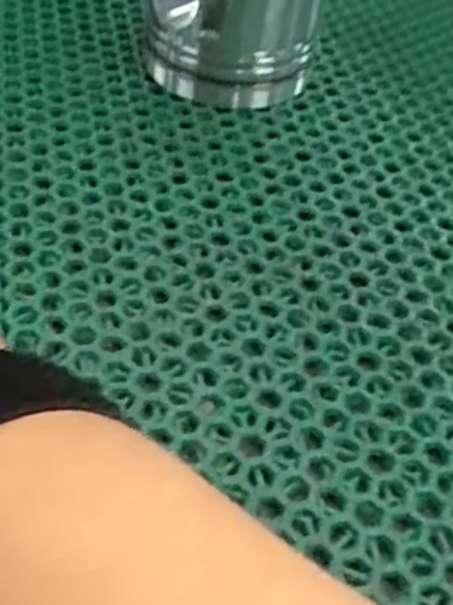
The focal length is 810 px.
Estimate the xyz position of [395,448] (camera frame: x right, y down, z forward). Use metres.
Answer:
(0.058, 0.051, 0.288)

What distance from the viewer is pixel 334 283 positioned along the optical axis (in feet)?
1.11

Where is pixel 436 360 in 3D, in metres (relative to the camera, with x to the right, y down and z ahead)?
(0.080, 0.022, 0.316)

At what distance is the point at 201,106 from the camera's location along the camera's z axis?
41.2 centimetres

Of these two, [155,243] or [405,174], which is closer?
[155,243]

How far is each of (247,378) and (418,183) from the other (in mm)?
148

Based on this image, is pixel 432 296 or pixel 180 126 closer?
pixel 432 296

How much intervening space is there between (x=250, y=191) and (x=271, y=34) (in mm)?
83

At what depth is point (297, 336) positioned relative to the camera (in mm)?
316

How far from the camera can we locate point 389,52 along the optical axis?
47.1 centimetres

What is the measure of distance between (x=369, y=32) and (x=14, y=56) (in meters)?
0.21

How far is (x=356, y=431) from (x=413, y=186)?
0.14 m

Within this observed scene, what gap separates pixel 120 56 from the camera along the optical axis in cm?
44.0

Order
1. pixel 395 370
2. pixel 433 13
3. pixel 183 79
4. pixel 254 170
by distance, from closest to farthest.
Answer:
pixel 395 370 → pixel 254 170 → pixel 183 79 → pixel 433 13

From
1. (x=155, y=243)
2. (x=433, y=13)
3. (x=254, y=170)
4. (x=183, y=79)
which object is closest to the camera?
(x=155, y=243)

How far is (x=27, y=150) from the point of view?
375 mm

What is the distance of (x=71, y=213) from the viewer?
0.35 m

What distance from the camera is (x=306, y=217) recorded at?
0.36 m

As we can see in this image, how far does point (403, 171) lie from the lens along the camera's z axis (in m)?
0.39

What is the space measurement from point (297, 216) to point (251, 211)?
0.02m

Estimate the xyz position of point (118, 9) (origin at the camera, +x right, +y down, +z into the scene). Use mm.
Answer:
(-63, -173, 469)

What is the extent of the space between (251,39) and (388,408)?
197 millimetres
